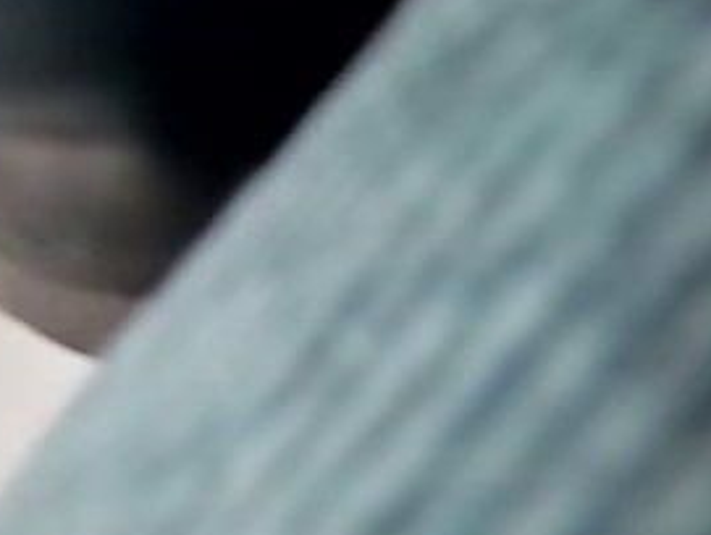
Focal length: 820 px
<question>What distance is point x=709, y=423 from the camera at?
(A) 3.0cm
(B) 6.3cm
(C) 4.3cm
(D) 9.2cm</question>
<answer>(B) 6.3cm</answer>
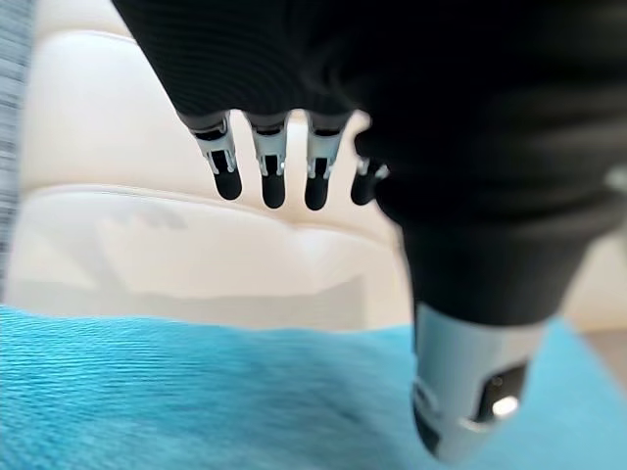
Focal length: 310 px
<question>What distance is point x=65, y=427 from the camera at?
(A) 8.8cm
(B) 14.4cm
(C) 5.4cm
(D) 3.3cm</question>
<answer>(B) 14.4cm</answer>
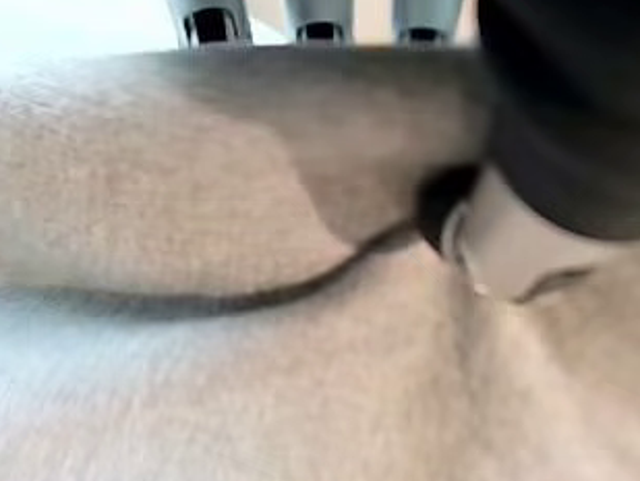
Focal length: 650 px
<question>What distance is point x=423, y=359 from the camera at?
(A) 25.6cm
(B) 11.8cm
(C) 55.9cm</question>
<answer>(B) 11.8cm</answer>
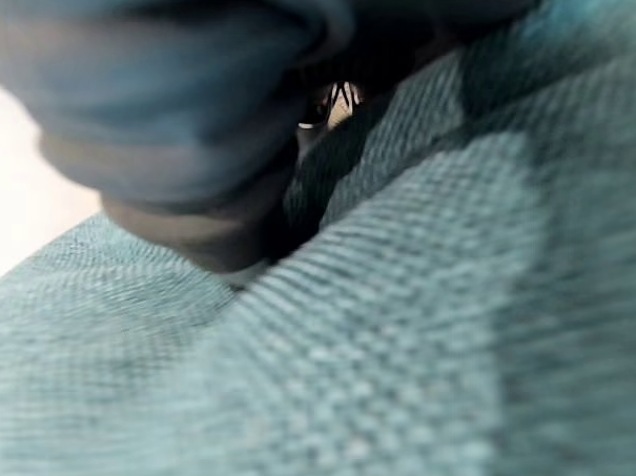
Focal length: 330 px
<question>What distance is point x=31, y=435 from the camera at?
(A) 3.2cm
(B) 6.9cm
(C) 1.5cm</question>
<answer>(B) 6.9cm</answer>
